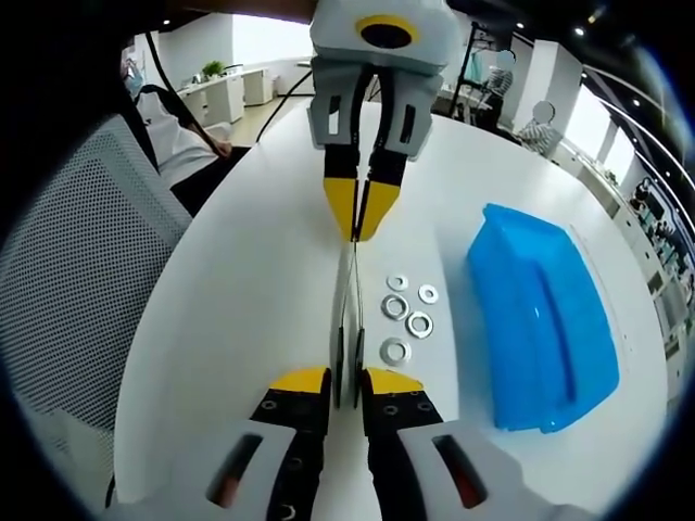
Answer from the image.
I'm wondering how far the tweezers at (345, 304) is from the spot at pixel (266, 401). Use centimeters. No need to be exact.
around 9 cm

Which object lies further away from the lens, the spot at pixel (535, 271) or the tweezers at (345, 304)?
the spot at pixel (535, 271)

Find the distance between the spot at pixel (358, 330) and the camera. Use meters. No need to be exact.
around 0.14 m

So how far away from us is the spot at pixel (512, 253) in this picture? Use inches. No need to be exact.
around 5 in

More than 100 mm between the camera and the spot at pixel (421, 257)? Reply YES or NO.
YES

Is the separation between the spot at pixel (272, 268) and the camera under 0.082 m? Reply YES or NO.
NO

